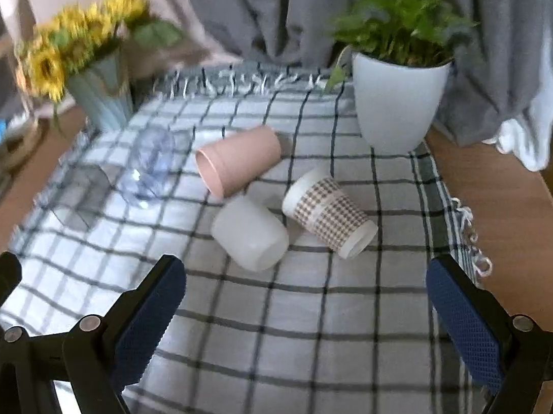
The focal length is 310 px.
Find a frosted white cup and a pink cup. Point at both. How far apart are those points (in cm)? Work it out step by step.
Frosted white cup: at (250, 235), depth ≈ 30.4 cm
Pink cup: at (240, 159), depth ≈ 39.2 cm
Gap in the image plane ≈ 8.3 cm
Depth gap = 39.2 − 30.4 = 8.8 cm
Total distance = √(gap in the image plane² + depth gap²) = √(8.3² + 8.8²) = 12.1 cm
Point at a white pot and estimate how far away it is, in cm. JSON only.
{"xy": [398, 106], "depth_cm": 39.1}
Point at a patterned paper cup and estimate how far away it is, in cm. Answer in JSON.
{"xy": [329, 215], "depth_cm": 32.1}
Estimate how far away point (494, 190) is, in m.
0.402
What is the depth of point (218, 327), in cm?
28.6
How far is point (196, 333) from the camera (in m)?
0.280
